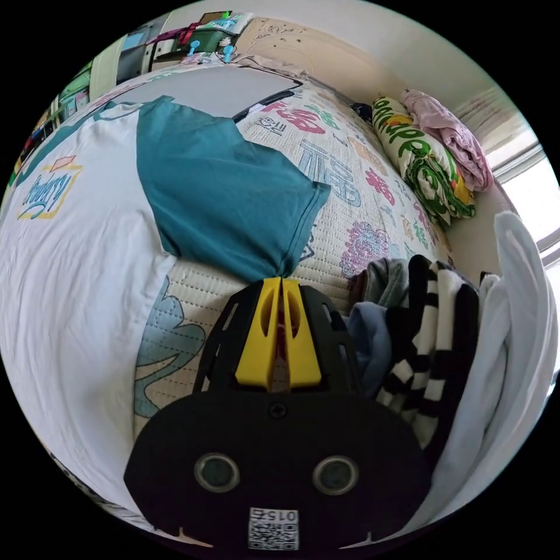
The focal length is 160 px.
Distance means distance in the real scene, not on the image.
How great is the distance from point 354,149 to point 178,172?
0.646m

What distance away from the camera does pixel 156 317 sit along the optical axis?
5.82 inches

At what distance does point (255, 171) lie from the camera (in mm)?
219

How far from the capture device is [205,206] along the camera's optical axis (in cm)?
17.6

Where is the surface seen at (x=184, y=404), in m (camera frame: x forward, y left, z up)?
(0.044, 0.035, -0.043)

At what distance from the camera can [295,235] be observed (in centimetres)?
21.9

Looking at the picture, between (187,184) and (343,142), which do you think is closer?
(187,184)

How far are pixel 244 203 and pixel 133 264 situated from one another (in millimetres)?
155

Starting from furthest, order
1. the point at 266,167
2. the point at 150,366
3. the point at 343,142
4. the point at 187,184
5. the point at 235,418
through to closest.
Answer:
the point at 343,142
the point at 266,167
the point at 187,184
the point at 150,366
the point at 235,418

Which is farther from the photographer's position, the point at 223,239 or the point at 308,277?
the point at 308,277

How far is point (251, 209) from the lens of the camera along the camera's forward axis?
20.0 centimetres

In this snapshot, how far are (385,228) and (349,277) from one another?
0.235m

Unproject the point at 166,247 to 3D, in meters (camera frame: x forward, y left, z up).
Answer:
(0.155, 0.128, 0.042)

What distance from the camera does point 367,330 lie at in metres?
0.140

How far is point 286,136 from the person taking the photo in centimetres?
30.0

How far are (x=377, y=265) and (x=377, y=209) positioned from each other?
0.872 feet

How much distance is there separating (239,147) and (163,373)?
0.353 metres

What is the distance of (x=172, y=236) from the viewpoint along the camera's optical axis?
0.156m

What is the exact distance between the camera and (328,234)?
26.7 centimetres

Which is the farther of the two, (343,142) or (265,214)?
(343,142)

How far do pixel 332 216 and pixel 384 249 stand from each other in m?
0.164

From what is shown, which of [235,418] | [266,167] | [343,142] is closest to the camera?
[235,418]

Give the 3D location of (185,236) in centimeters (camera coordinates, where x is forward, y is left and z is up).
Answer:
(16.0, 10.6, 5.3)
